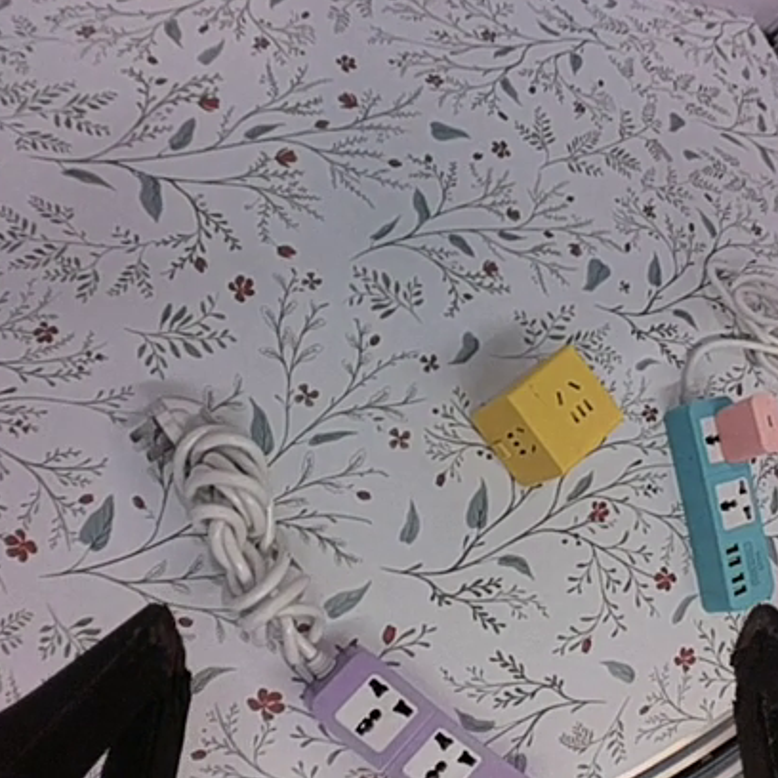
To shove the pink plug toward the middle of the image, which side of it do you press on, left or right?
Right.

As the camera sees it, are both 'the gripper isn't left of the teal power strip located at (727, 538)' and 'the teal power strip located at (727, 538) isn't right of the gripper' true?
No.

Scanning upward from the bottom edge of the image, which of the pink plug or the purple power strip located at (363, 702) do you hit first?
The purple power strip.

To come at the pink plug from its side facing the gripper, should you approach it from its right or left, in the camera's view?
Left.

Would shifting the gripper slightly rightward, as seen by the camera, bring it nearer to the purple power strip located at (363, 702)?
No.

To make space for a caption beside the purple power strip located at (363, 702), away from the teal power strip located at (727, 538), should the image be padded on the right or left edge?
Left.

